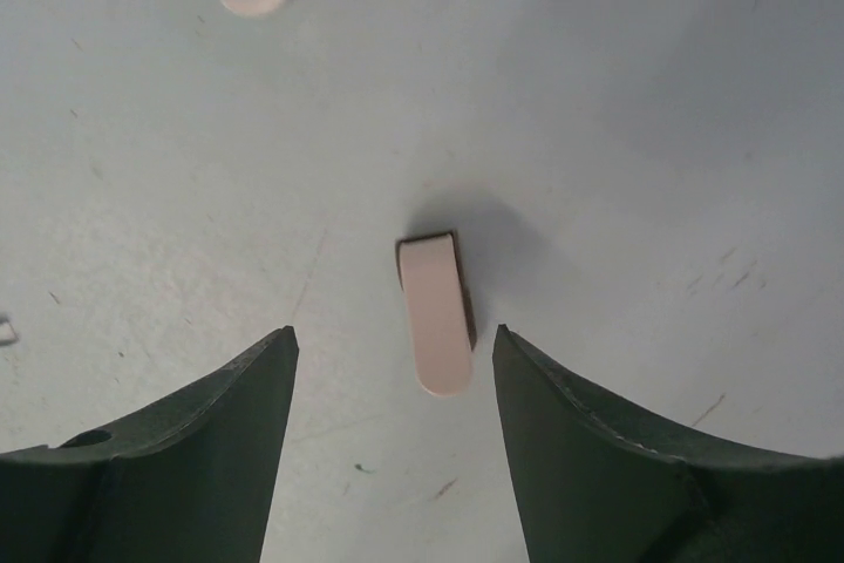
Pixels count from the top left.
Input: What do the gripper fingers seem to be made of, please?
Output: Possibly plastic or rubber.
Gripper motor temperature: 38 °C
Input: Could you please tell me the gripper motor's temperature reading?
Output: It reads 38 °C.
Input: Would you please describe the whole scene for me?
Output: A pinkish-beige, elongated object with one rounded end sits on a scuffed grey surface, between two dark gripper fingers. Small parts of two other pale objects show at the top and left edges of the view.
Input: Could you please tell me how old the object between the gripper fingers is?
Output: Sorry, I can't tell its age.
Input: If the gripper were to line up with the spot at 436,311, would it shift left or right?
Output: Right
